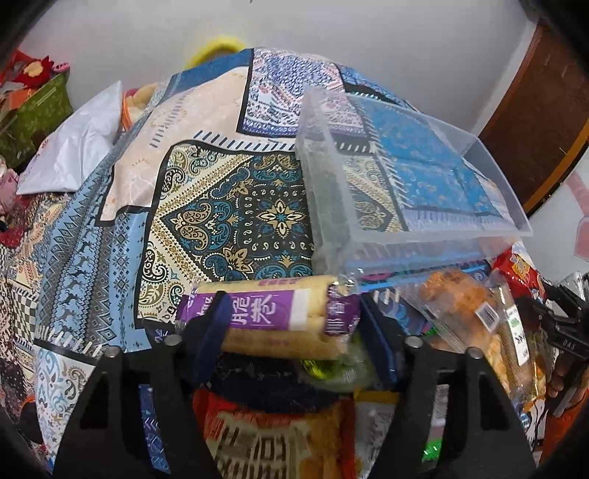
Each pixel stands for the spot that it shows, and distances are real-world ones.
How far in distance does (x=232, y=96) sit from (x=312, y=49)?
1.042 metres

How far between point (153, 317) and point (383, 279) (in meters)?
0.173

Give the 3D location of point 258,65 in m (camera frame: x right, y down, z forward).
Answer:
(-0.062, -0.297, 0.305)

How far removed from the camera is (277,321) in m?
0.106

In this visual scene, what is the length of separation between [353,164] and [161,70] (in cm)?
122.5

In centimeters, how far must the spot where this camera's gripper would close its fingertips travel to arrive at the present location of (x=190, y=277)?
8.1

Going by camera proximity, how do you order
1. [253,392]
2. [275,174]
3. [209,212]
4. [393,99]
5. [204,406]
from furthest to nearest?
1. [393,99]
2. [275,174]
3. [209,212]
4. [253,392]
5. [204,406]

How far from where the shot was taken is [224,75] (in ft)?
0.952

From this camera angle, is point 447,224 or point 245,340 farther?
point 447,224

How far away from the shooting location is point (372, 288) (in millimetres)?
166

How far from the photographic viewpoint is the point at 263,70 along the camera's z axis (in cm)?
29.6

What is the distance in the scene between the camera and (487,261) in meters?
0.204

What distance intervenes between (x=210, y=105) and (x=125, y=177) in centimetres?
14.3

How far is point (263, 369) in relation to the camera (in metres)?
0.126

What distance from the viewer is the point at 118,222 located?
159mm

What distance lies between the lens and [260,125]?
9.89 inches

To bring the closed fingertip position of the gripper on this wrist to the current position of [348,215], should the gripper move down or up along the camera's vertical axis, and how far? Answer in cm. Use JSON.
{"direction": "up", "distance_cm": 4.6}

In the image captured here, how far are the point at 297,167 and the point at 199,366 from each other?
0.203m

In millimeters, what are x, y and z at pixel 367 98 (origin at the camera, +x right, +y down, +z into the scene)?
(71, -136, 183)

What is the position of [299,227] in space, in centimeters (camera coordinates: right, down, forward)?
(0.4, -0.9, 18.8)

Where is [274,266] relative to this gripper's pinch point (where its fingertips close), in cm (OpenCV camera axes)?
(-1.5, -1.4, 3.6)

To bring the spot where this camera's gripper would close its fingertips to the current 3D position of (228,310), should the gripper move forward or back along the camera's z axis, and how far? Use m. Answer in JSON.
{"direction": "back", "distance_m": 0.026}

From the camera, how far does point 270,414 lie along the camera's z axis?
3.80 inches

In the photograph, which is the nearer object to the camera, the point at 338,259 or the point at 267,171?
the point at 338,259

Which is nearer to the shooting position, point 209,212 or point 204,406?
point 204,406

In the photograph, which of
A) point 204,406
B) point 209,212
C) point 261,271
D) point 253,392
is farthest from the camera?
point 209,212

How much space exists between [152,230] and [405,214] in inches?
9.31
